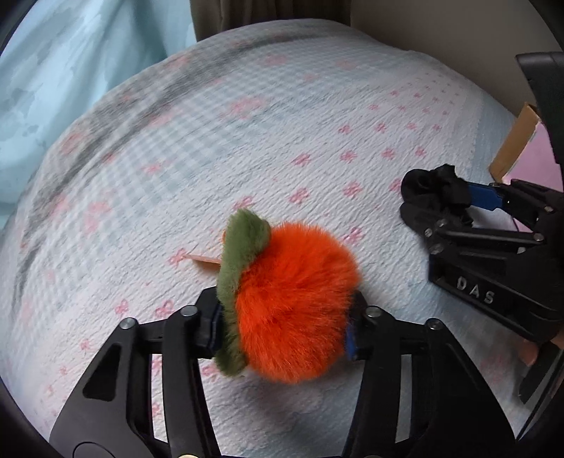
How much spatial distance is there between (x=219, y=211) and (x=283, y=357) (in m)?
0.111

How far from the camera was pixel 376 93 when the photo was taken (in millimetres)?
229

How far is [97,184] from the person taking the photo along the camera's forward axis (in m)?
0.181

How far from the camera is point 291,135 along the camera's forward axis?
19.0 cm

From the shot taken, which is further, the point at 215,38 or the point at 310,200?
the point at 215,38

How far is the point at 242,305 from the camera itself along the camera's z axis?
0.076 metres

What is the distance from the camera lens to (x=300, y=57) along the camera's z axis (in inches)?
11.74

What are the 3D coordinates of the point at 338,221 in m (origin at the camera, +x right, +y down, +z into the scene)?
(0.037, 0.003, 0.143)

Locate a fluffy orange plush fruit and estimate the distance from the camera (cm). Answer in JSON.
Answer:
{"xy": [292, 299], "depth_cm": 7.3}

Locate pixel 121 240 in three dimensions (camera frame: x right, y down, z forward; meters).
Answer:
(-0.133, 0.019, 0.143)

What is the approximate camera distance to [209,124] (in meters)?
0.209

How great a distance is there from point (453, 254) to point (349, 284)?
78 millimetres

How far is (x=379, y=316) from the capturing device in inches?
2.82

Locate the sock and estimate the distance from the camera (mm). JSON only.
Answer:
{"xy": [433, 190], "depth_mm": 125}

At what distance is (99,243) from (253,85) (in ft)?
0.838

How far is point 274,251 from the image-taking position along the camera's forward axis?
0.273 feet

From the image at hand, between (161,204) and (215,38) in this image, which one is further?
(215,38)

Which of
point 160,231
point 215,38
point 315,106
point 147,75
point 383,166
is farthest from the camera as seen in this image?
point 215,38

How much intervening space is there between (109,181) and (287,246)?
0.728 ft
